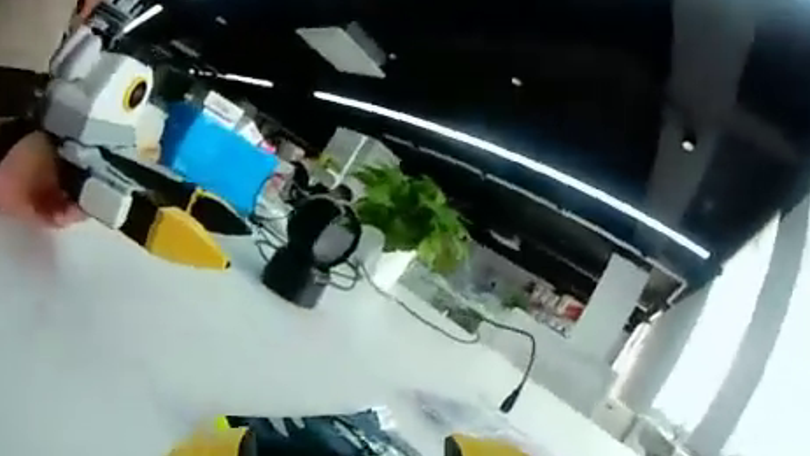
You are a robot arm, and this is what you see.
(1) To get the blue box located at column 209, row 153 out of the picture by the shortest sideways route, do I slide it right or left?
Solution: left
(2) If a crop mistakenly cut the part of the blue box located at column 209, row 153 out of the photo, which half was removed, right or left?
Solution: left
